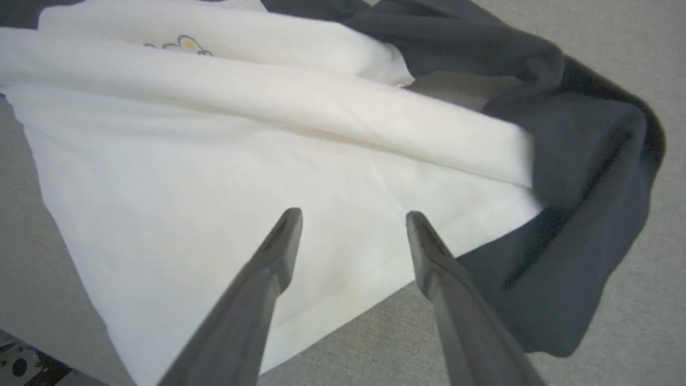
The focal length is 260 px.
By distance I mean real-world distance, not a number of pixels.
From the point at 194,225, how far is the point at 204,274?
3.1 centimetres

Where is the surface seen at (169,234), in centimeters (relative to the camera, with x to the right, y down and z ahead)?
(-10.8, 2.7, 16.4)

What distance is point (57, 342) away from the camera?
0.156 metres

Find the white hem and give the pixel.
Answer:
(332,299)

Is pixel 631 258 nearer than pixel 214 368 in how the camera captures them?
No

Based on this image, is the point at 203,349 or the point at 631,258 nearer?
the point at 203,349

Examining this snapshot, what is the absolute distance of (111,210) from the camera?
16.4 cm

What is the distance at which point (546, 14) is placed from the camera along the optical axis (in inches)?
8.08

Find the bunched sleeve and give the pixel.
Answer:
(579, 214)

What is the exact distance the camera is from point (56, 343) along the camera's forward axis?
15.6 centimetres

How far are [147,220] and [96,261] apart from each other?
4.2cm

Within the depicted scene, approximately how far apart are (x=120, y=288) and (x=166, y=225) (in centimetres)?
4.8

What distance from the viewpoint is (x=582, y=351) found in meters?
0.153

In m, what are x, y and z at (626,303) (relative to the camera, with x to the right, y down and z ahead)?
(0.181, 0.071, 0.157)

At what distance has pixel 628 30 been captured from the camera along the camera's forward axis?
0.205m

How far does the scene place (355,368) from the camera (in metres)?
0.143

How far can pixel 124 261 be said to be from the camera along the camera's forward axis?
0.530 feet
